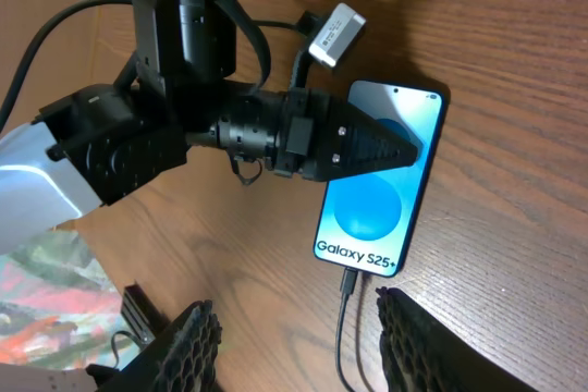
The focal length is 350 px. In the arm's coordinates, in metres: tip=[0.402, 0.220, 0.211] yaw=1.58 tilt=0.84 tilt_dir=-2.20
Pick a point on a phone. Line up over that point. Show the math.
Phone: pixel (370, 206)
Spot straight below the gripper: (485, 250)
Offset right in the picture: about -0.081 m
Offset up in the picture: about 0.032 m
Picture right, in the arm's axes = (cos(yaw), sin(yaw)) = (cos(1.58), sin(1.58)) = (-0.009, 1.000)
Picture up, in the arm's axes = (-sin(yaw), cos(yaw)) = (-1.000, -0.009)
Move = offset right * picture right + offset up * picture up = -0.081 * (-0.009, 1.000) + 0.032 * (-1.000, -0.009) = (-0.031, -0.081) m
Target = tip + move = (0.402, 0.220) + (-0.031, -0.081) = (0.371, 0.139) m
Distance to move = sqrt((-0.031)^2 + (-0.081)^2) = 0.087 m
Lined up to begin with (within 0.02 m)? 0.087 >= 0.02, so no
